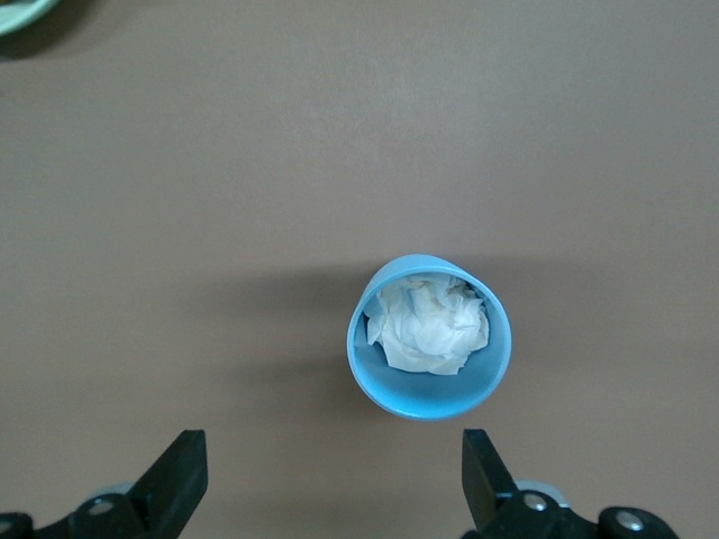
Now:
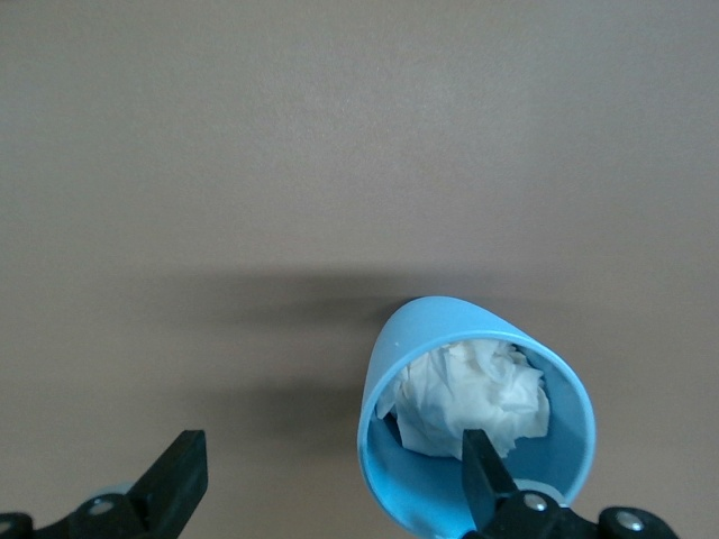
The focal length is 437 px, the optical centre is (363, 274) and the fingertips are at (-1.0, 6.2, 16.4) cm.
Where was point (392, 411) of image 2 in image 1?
[378, 339]
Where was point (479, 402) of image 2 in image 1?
[441, 327]
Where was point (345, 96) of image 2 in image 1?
[332, 104]
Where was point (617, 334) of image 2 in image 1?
[564, 278]
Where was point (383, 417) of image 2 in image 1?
[372, 343]
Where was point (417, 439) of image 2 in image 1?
[398, 359]
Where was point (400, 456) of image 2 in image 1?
[386, 370]
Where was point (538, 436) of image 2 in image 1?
[482, 346]
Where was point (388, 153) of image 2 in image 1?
[369, 146]
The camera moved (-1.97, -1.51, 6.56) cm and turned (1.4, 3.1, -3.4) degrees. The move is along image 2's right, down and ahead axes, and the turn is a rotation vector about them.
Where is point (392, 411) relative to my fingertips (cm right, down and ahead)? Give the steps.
Match in image 1: (378, 339)
Lens distortion: small
With the camera's turn undone = (378, 339) rotated by (-1.4, -3.1, 3.4) degrees = (350, 350)
Disparity in y = 350 − 411 = -61 px
Pixels from centre = 350 − 274 = 76 px
Depth = (focal length × move down − pixels from centre × move ahead) / disparity = (437 × (-1.51) − 76 × 6.56) / (-61) = (-659.87 − 498.56) / (-61) = -1158.43 / (-61) = 19.0 cm
Right of the camera = (x − centre x) × depth / focal length = (392 − 363) × 19.0 / 437 = 1.3 cm
Down from the camera = (y − centre y) × depth / focal length = (411 − 274) × 19.0 / 437 = 6.0 cm
From the fingertips = (right, down, depth) − fingertips = (1.3, 6.0, 19.0) − (-1.0, 6.2, 16.4) = (2.3, -0.2, 2.6) cm
Is that point where the fingertips would close? no
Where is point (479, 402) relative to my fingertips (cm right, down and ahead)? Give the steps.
Match in image 1: (441, 327)
Lens distortion: small
With the camera's turn undone = (441, 327) rotated by (-1.4, -3.1, 3.4) degrees = (413, 341)
Disparity in x = 413 − 479 = -66 px
Pixels from centre = 413 − 363 = 50 px
Depth = (focal length × move right − pixels from centre × move ahead) / disparity = (437 × (-1.97) − 50 × 6.56) / (-66) = (-860.89 − 328) / (-66) = -1188.89 / (-66) = 18.0 cm
Right of the camera = (x − centre x) × depth / focal length = (479 − 363) × 18.0 / 437 = 4.8 cm
Down from the camera = (y − centre y) × depth / focal length = (402 − 274) × 18.0 / 437 = 5.3 cm
From the fingertips = (right, down, depth) − fingertips = (4.8, 5.3, 18.0) − (-1.0, 6.2, 16.4) = (5.8, -0.9, 1.6) cm
Is that point where the fingertips would close? no
